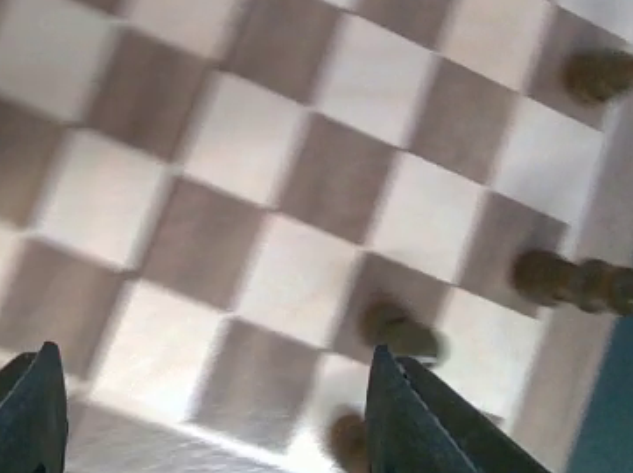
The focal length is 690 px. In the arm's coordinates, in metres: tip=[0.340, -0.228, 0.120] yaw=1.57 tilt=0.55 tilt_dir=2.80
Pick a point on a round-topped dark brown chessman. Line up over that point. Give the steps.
Round-topped dark brown chessman: pixel (346, 442)
Spot straight below the gripper: (155, 299)
Error right in the image ~ 0.053 m
Error up in the image ~ -0.040 m
Image right, in the arm's axes = (cos(yaw), sin(yaw)) = (cos(1.57), sin(1.57)) = (0.001, 1.000)
Image up, in the arm's axes = (-sin(yaw), cos(yaw)) = (-1.000, 0.001)
Move = error right * image right + error up * image up = 0.053 * (0.001, 1.000) + (-0.040) * (-1.000, 0.001) = (0.040, 0.053) m
Target = tip + move = (0.340, -0.228) + (0.040, 0.053) = (0.380, -0.175) m
Distance to move = sqrt(0.040**2 + 0.053**2) = 0.066 m
Already lined up (within 0.02 m)? 0.066 >= 0.02, so no
